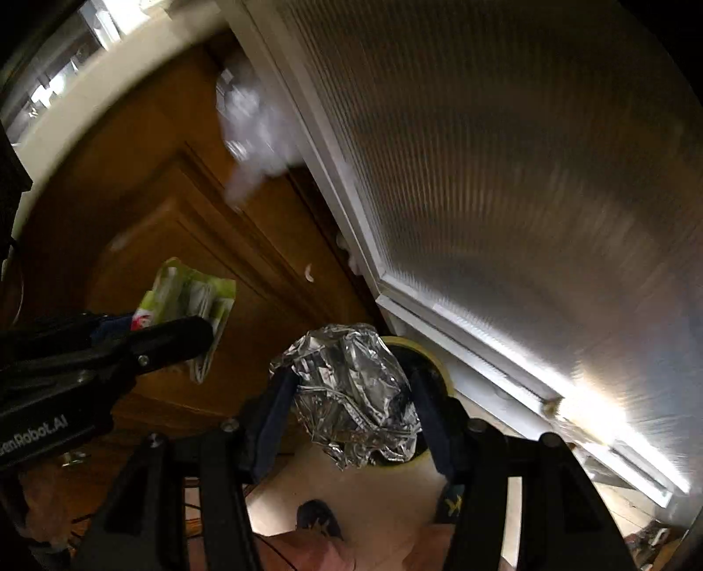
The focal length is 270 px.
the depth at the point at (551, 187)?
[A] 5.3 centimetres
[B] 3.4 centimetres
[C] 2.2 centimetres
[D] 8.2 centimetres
D
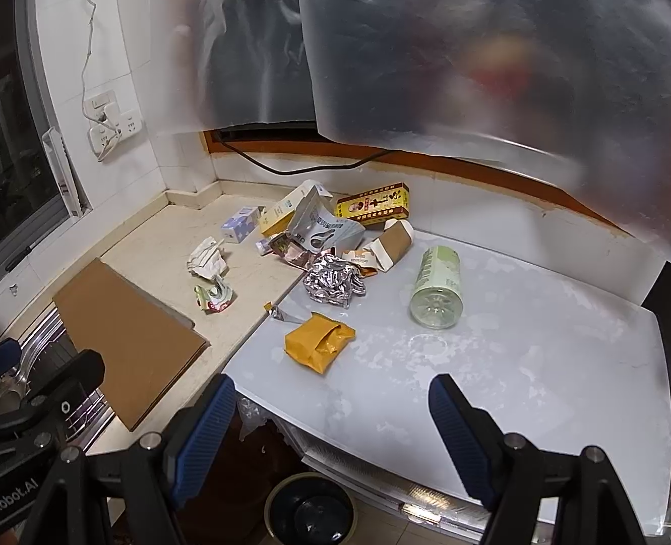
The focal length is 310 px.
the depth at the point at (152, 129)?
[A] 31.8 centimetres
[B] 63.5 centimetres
B
